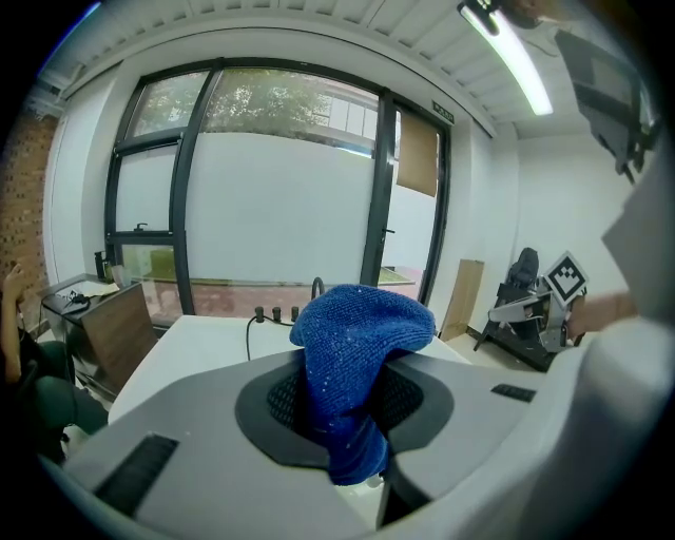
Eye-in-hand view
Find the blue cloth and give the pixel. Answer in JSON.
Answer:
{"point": [352, 390]}
